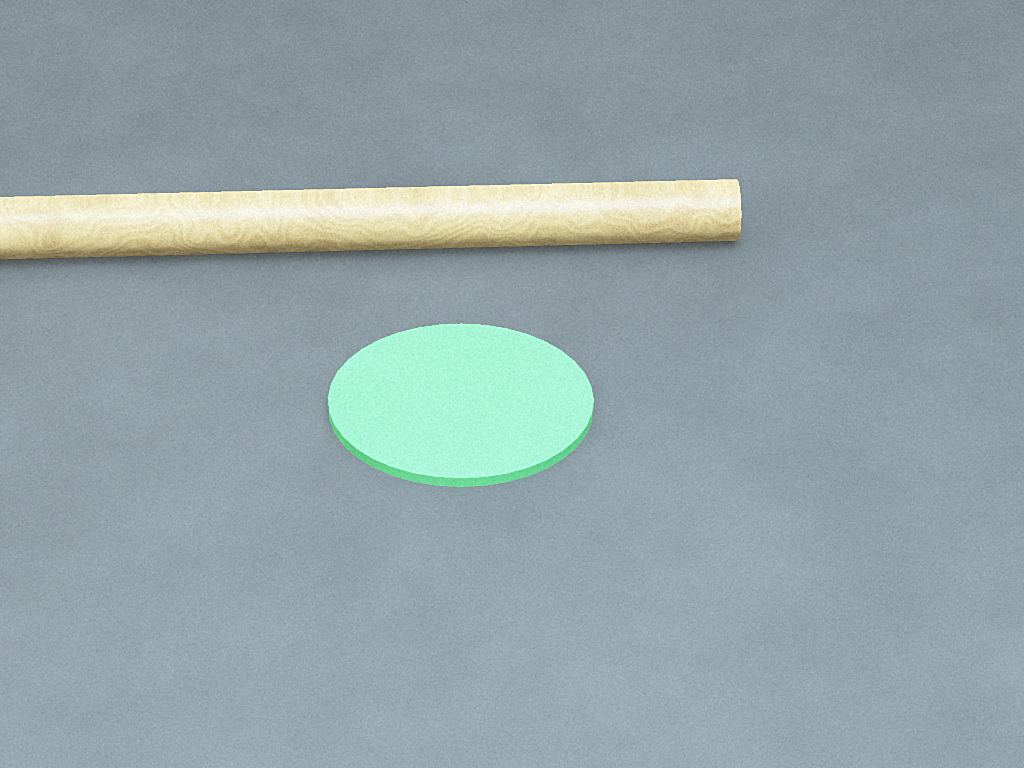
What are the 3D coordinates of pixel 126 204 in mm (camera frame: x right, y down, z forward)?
(-153, -71, 1324)

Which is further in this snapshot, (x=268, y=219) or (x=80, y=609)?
(x=268, y=219)

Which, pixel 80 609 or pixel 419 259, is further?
pixel 419 259

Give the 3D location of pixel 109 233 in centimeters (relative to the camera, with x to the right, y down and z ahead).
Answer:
(-15.9, -6.0, 132.1)

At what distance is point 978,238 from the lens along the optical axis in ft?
4.451

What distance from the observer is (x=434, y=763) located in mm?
1093

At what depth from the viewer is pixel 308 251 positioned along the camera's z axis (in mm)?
1336

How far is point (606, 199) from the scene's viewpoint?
52.49 inches

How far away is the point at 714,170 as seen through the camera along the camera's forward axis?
139.7 cm

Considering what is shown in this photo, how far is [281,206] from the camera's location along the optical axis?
4.350 feet

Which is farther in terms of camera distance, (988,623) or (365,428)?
(365,428)

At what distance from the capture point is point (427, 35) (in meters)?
1.489

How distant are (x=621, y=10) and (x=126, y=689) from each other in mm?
506

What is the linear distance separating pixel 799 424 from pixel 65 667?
29.7 cm

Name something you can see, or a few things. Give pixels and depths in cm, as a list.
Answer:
- coaster [460, 405]: 125.1 cm

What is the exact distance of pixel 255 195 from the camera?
1.330 m

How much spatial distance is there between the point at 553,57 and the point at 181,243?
0.228 metres

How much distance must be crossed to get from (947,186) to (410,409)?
0.276m
